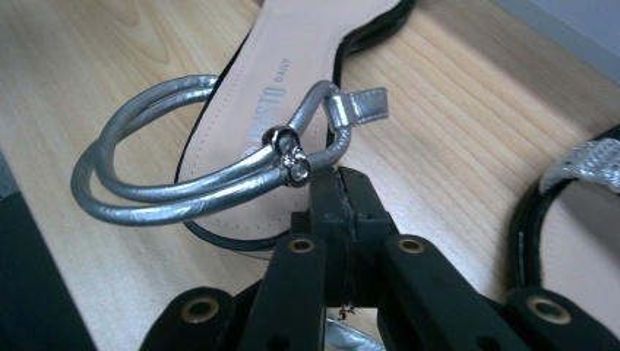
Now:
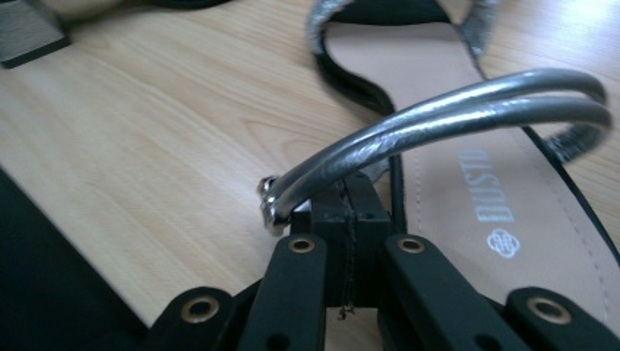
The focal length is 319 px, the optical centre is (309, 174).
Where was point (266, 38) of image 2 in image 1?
[415, 165]
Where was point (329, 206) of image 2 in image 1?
on the gripper
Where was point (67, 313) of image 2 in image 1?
out of view
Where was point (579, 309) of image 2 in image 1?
on the gripper
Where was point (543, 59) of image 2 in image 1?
out of view
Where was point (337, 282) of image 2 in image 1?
on the gripper
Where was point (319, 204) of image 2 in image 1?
on the gripper
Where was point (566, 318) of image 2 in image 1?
on the gripper
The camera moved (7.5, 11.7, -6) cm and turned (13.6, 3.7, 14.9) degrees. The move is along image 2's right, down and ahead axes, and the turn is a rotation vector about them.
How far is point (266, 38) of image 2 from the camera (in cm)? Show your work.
In image 1: (415, 165)
Lens distortion: small
With the camera's turn undone = (415, 165) rotated by (-13.6, -3.7, -14.9) degrees = (398, 216)
Shift in y = 216 − 38 = 178 px
Pixels from centre = 216 − 174 = 42 px
Depth = (focal length × move down − pixels from centre × move ahead) / shift = (319 × 11.7 − 42 × (-6)) / 178 = (3732.3 − (-252)) / 178 = 3984.3 / 178 = 22.4 cm
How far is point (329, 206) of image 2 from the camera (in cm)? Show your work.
In image 1: it moves with the camera, so can't triangulate
Depth ≈ 8.5 cm
